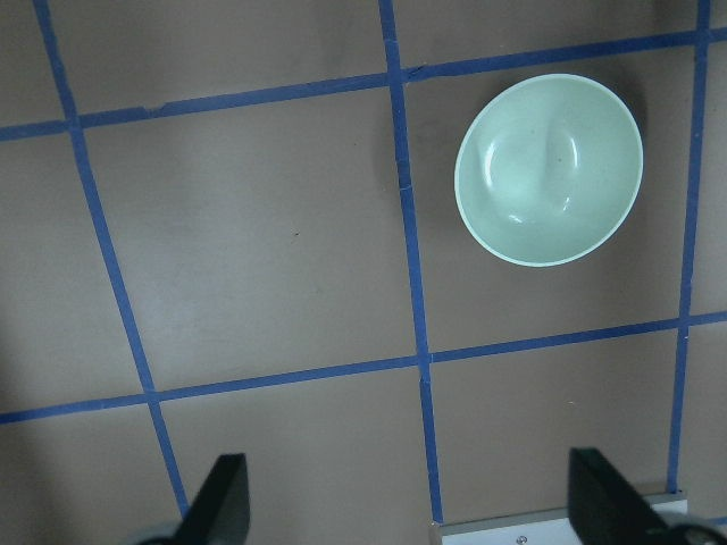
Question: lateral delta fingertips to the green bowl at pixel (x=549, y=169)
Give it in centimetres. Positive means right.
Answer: +13.4

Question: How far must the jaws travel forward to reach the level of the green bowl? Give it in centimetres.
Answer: 27.6

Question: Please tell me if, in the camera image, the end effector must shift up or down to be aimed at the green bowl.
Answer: up

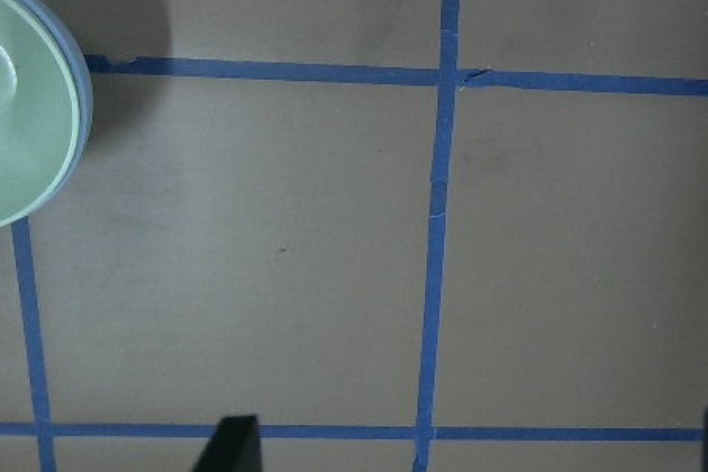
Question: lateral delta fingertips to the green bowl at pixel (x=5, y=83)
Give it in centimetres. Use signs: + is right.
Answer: -24.2

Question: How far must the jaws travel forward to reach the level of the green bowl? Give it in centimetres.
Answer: 24.7

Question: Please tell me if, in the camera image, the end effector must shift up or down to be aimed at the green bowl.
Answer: up

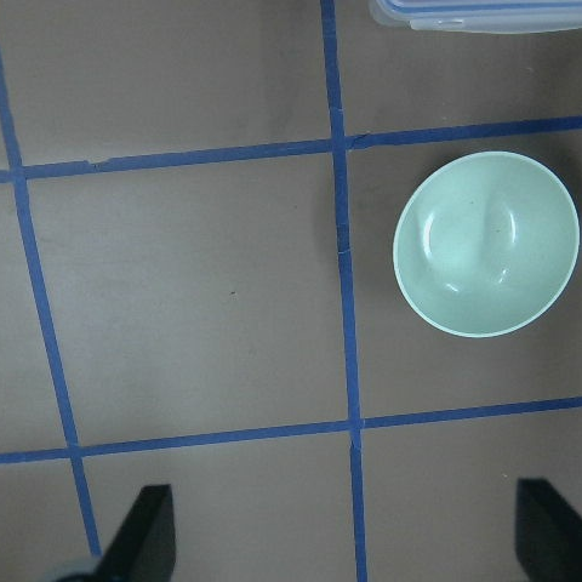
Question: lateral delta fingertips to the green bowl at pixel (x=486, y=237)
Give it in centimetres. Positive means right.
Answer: +13.7

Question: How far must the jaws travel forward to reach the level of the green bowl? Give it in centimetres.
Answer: 30.2

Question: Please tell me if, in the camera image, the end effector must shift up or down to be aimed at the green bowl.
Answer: up

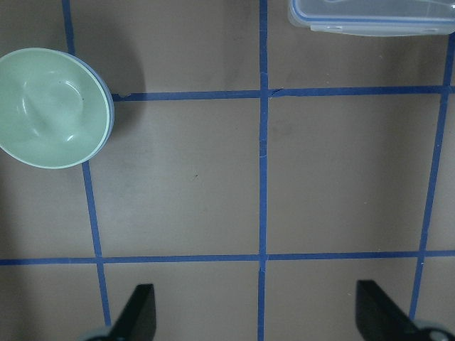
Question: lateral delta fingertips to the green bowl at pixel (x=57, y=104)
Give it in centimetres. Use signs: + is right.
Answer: -23.6

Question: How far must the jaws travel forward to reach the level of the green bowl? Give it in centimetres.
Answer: 28.5

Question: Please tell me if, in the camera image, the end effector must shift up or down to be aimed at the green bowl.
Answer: up

